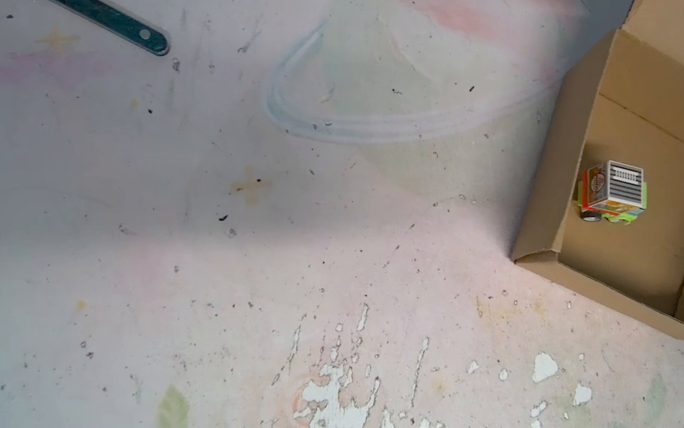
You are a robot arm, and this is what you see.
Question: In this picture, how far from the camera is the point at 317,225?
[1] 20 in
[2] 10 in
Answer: 2

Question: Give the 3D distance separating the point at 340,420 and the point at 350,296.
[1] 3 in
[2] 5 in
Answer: 1

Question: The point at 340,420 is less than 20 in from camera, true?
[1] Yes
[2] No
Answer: 1

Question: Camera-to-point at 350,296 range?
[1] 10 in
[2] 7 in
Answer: 1

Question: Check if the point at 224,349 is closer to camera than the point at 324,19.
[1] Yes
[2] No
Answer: 1

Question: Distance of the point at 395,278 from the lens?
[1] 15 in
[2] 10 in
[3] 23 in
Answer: 2

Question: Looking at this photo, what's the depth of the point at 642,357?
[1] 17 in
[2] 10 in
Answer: 2

